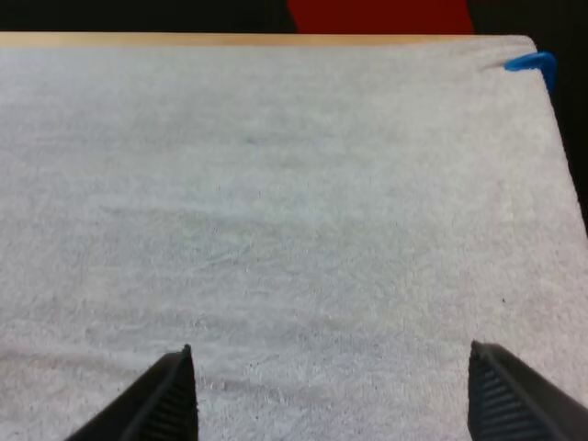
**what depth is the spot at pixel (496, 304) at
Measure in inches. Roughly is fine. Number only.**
16

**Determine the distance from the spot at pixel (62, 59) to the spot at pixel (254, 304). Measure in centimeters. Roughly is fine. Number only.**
48

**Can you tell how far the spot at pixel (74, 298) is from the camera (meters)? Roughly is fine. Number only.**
0.43

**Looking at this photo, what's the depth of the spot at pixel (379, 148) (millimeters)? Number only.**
537

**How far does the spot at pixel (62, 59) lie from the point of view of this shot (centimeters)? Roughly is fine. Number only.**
71

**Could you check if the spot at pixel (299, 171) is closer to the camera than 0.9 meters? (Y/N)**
Y

